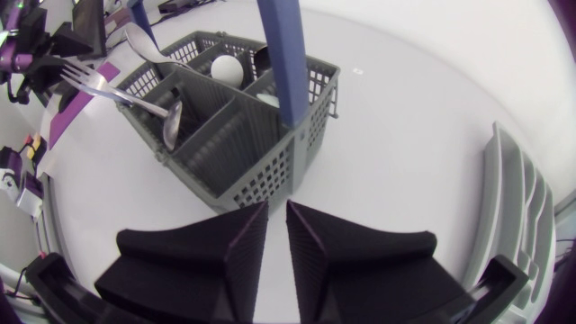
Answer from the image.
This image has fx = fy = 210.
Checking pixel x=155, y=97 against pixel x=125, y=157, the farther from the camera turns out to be pixel x=125, y=157.
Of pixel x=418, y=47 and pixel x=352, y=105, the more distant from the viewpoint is pixel x=418, y=47.
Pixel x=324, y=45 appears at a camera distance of 40.9 centimeters.
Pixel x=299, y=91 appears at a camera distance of 12.4 centimeters.
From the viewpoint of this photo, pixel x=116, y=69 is 46.3 centimeters away.
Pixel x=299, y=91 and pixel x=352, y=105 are 20.6 centimeters apart.
